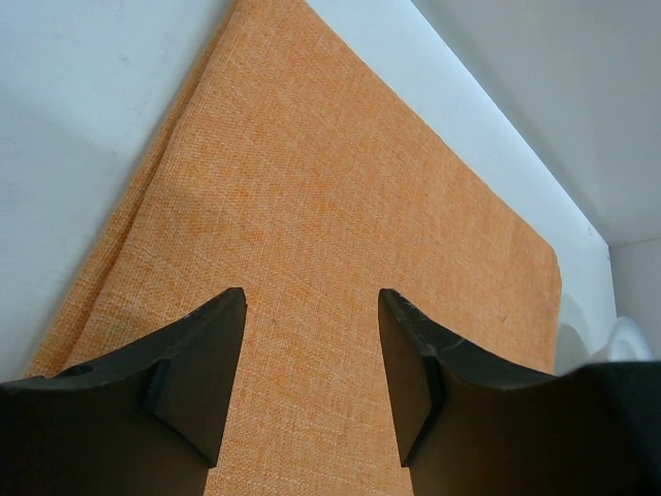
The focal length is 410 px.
Tell me whether the cloth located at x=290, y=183 sits left of the fingers.
Answer:
yep
depth of the cloth
In inches, please.
Answer:
10.2in.
